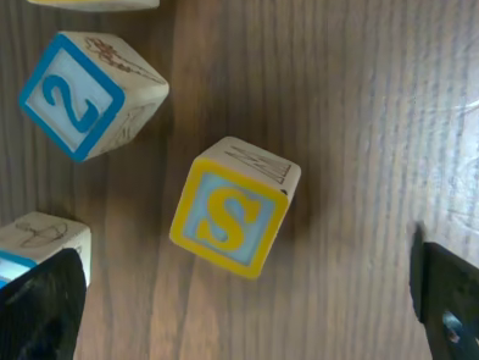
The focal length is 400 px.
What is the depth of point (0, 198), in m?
0.177
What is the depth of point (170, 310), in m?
0.166
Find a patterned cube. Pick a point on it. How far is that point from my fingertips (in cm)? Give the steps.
Where the fingertips would meet: at (244, 284), depth ≈ 9.5 cm
Patterned cube: at (95, 90), depth ≈ 11.9 cm
Ahead = object depth − fingertip depth = 11.9 − 9.5 = 2.4 cm
Right of the fingertips ≈ -4.5 cm
Down from the fingertips ≈ -4.9 cm
Total distance = √(ahead² + right² + down²) = √(2.4² + (-4.5)² + (-4.9)²) = 7.1 cm
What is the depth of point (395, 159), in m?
0.131
